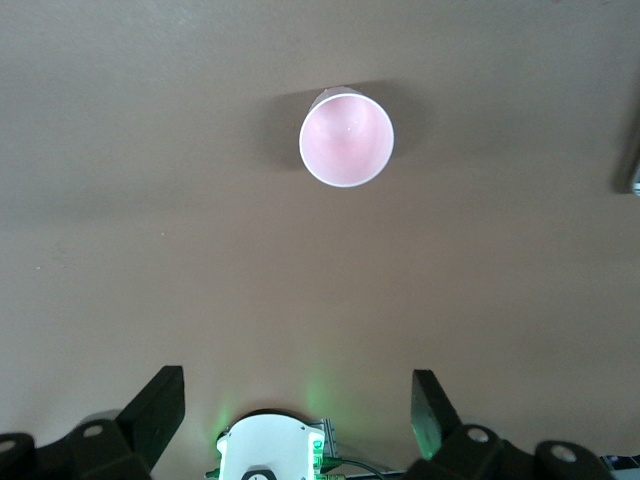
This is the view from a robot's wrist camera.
Query: what is distance of the surface at 73,390 to the camera
Result: 24 inches or so.
Query: distance camera the surface at 489,127
Result: Somewhere near 16 inches.
Query: Give an estimate of the distance between the surface at 343,78 and the surface at 489,127.
Result: My estimate is 6 inches.
Query: Which of the surface at 271,172 or the surface at 386,371 is the shorter distance from the camera?
Result: Closer: the surface at 271,172
Query: Estimate the real-world distance between the surface at 73,390 and the surface at 314,81.
Result: They're about 23 inches apart.
Query: Need to know if the surface at 326,348 is further from the camera than the surface at 314,81.
Result: Yes
Query: What depth does the camera see the surface at 343,78 at?
Result: 14 inches from the camera.
